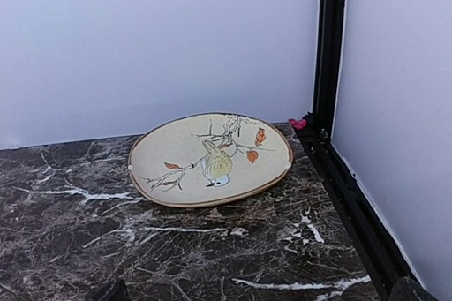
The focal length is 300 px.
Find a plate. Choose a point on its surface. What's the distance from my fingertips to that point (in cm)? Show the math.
Where the fingertips would meet: pixel (260, 300), depth ≈ 9.4 cm
Plate: pixel (203, 160), depth ≈ 36.8 cm
Forward = object depth − fingertip depth = 36.8 − 9.4 = 27.4 cm
Right of the fingertips ≈ -6.9 cm
Down from the fingertips ≈ -3.6 cm
Straight-line distance = √(forward² + right² + down²) = √(27.4² + (-6.9)² + (-3.6)²) = 28.5 cm
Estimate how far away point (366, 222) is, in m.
0.323
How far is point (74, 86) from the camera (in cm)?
42.4
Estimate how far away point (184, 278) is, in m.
0.236
